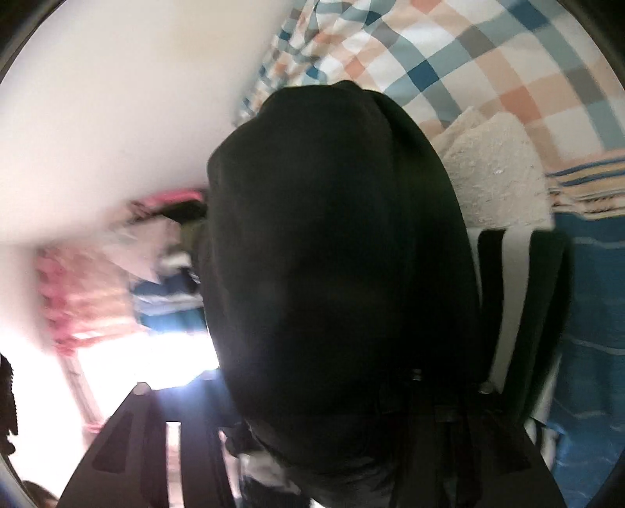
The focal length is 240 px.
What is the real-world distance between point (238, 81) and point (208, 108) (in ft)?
0.467

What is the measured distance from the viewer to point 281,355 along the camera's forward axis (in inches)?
2.65

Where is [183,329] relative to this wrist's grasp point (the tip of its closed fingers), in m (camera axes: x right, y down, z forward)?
(-0.898, 0.411, 1.314)

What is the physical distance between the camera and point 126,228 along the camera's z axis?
3.850 ft

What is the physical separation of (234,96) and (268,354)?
702 mm

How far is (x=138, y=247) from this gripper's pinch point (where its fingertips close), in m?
1.461

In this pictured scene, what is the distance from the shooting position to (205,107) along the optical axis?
540 millimetres

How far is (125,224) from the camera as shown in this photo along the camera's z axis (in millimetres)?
1176

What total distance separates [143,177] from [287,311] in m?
1.208

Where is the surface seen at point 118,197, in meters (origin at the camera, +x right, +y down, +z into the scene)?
(-1.091, -0.370, 0.978)

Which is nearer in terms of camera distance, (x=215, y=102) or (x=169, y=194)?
(x=215, y=102)

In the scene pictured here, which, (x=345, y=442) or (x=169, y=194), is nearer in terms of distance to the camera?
(x=345, y=442)

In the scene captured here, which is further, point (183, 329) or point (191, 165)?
point (183, 329)

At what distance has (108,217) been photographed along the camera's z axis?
3.666 ft

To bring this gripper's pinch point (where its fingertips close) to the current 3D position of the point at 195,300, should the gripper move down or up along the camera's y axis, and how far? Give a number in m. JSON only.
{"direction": "down", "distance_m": 0.191}

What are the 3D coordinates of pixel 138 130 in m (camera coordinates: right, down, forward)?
(-0.558, -0.424, 0.528)

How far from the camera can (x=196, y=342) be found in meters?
1.521

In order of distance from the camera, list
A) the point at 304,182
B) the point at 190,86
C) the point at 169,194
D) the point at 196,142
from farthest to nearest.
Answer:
the point at 169,194 > the point at 196,142 > the point at 190,86 > the point at 304,182

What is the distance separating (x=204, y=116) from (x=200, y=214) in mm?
855

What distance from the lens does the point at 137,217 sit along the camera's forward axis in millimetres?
1214

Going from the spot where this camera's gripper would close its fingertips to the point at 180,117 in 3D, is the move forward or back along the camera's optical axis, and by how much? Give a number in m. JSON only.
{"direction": "forward", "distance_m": 0.416}

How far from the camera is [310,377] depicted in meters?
0.066

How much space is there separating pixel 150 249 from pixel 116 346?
107.5 cm

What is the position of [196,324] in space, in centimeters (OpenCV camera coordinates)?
(-79.2, 41.0, 145.3)

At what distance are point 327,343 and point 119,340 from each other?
2157 mm

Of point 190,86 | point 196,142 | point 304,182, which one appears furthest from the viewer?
point 196,142

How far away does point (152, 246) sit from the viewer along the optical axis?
45.75 inches
